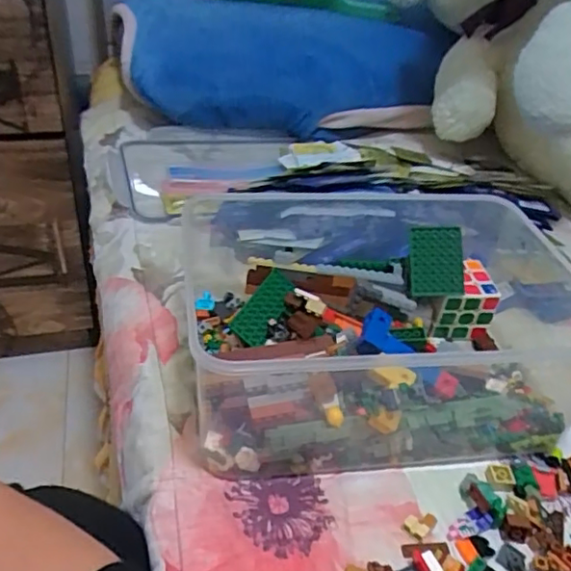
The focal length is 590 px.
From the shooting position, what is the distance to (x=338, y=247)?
0.611 meters

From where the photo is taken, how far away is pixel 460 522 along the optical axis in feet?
1.333

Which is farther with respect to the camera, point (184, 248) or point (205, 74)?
point (205, 74)

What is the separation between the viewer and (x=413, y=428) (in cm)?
44.1

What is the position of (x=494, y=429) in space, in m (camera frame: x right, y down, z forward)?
(0.169, 0.116, 0.476)

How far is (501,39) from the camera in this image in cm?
87.0

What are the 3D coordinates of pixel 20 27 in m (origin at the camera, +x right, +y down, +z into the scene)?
(-0.383, -0.373, 0.856)

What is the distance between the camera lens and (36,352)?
116.1 cm

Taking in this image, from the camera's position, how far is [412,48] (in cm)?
101.0

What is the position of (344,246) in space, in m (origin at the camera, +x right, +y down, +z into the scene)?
(0.061, -0.041, 0.608)

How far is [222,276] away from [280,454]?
0.247m

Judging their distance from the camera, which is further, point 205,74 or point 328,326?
point 205,74

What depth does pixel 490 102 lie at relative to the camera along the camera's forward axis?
820 mm

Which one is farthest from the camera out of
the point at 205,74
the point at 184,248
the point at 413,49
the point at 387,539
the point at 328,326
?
the point at 413,49

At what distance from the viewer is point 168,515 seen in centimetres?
39.2

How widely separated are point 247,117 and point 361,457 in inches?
24.12

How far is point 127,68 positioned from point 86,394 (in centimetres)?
57.7

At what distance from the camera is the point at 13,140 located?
918mm

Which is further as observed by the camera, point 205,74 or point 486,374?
point 205,74

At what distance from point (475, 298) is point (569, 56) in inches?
12.19

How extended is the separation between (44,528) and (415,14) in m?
0.973

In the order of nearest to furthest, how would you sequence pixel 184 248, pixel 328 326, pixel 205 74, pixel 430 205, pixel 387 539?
1. pixel 387 539
2. pixel 328 326
3. pixel 430 205
4. pixel 184 248
5. pixel 205 74
